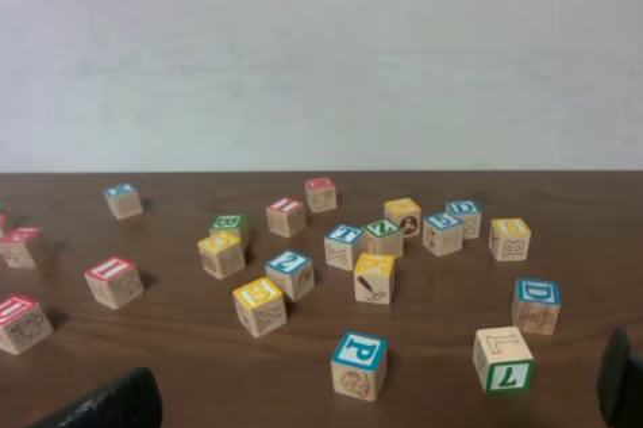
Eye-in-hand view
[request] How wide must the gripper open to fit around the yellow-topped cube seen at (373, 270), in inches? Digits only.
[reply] 1.3
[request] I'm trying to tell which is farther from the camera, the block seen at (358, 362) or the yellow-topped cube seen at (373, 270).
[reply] yellow-topped cube
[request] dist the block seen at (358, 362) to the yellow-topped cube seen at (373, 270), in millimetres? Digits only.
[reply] 101
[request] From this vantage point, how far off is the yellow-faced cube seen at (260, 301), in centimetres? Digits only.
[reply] 33.7
